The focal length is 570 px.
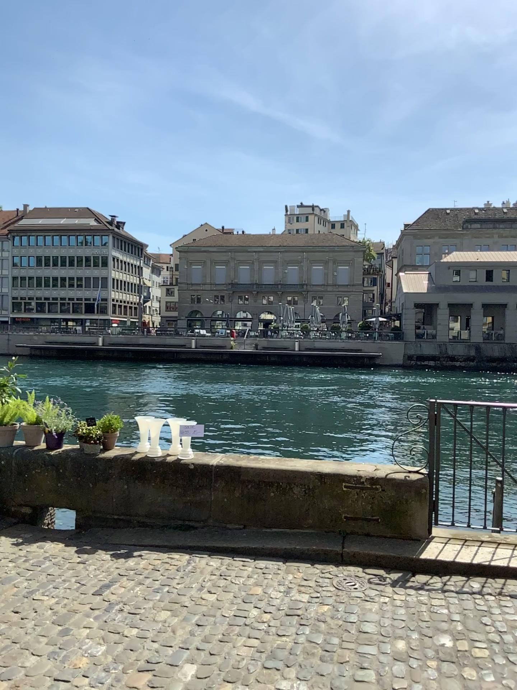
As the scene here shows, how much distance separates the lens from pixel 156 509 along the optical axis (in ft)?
15.5

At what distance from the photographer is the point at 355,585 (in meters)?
3.59

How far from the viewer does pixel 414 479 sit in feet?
14.4

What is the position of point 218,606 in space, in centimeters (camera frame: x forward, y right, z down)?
(330, -24, 151)

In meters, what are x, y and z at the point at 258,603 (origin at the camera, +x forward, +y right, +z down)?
(3.32, -0.01, 1.51)

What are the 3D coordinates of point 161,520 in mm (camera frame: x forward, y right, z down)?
(4723, -807, 1458)

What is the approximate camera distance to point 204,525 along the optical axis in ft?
15.3

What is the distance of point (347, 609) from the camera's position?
326 cm

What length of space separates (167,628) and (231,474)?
1.69 m

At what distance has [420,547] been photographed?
423cm

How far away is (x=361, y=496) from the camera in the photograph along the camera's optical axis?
4.43 metres

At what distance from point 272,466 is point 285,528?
1.60ft

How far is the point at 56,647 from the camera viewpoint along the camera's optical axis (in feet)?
9.18

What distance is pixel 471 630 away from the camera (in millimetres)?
3016
